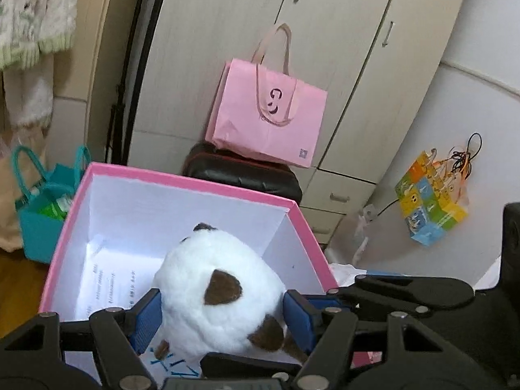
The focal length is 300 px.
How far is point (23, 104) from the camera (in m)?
0.780
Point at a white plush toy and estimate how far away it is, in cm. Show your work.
Position in the image: (221, 296)
Endpoints: (160, 292), (284, 291)
Size in the image = √((284 − 160)² + (292 − 291)²) = 124 px
True size ≈ 6.2 cm
Depth = focal length × true size / size in the image = 300 × 6.2 / 124 = 15.0 cm
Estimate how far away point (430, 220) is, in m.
0.796
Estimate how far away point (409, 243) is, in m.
1.000
